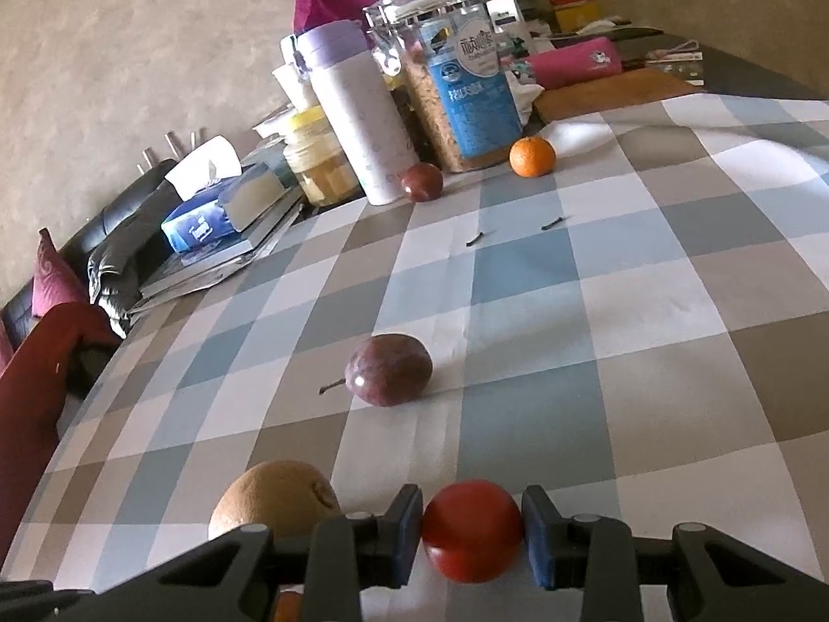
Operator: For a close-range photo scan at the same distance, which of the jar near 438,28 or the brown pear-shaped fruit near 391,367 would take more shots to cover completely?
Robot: The jar.
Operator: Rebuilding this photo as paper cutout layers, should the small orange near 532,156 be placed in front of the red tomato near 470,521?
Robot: No.
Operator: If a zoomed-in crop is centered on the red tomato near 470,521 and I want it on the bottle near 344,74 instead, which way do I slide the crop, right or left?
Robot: Left.
